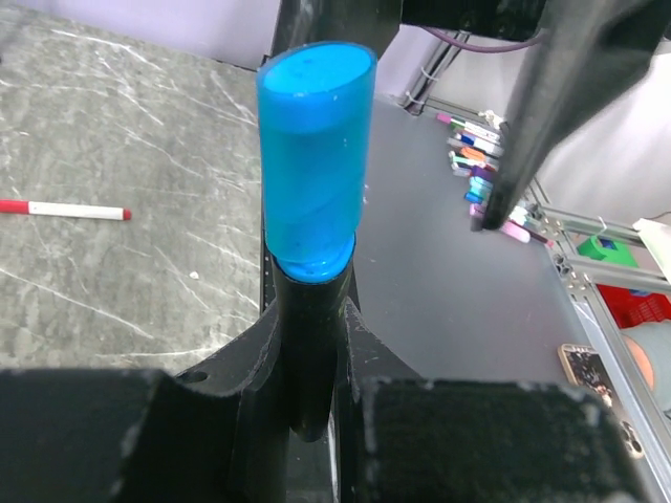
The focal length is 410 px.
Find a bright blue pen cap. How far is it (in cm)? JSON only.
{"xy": [316, 88], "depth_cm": 5.3}
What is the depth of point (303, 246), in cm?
7.1
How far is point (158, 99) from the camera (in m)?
0.583
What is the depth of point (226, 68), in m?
0.686
